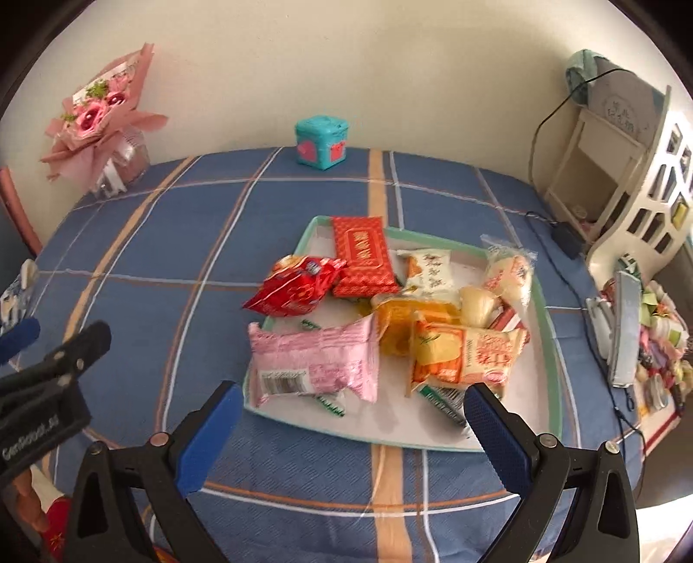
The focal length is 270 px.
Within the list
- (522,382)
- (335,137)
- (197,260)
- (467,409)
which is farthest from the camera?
(335,137)

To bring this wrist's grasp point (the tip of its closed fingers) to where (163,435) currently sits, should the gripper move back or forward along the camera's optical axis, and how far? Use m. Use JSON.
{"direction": "back", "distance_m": 0.068}

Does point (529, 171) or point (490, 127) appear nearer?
point (490, 127)

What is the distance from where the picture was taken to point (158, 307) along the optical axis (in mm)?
255

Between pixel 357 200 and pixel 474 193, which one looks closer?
pixel 357 200

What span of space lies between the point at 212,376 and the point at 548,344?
34.9cm

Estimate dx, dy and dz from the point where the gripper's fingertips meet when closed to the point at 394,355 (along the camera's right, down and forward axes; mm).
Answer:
(39, 10, 114)

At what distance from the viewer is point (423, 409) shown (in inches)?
8.52

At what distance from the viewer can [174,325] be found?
9.61 inches

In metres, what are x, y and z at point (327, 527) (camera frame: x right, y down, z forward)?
(-0.018, 0.169, 0.150)

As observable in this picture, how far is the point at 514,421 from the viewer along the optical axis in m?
0.071

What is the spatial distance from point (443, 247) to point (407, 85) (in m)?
0.395

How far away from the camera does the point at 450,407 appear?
199mm

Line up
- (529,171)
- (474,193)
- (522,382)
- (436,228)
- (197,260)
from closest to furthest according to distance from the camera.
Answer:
(522,382) < (197,260) < (436,228) < (474,193) < (529,171)

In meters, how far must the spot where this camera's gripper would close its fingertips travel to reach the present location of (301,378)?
0.053

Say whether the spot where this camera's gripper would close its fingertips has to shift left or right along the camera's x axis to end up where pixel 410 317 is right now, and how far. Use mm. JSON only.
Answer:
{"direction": "right", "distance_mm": 45}

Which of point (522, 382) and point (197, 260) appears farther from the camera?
point (197, 260)

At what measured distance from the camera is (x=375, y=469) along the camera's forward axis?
7.30 inches

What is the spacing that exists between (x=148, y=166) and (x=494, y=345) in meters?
0.791

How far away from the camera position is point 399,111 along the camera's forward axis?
17.82 inches

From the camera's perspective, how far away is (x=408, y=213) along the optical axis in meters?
0.366

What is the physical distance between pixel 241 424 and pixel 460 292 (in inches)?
9.67

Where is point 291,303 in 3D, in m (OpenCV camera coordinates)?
(-0.048, -0.001, 0.213)

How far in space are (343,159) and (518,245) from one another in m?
0.350

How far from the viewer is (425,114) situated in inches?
17.75

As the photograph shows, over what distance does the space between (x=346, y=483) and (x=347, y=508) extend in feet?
0.071

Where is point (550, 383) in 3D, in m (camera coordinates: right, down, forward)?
(0.209, 0.082, 0.213)
